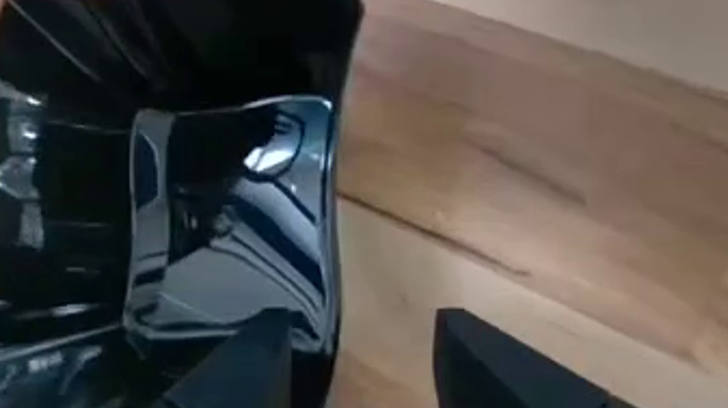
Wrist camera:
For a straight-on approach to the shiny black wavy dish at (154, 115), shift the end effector 41 mm left and 24 mm up.
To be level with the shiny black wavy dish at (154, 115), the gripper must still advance 45 mm.
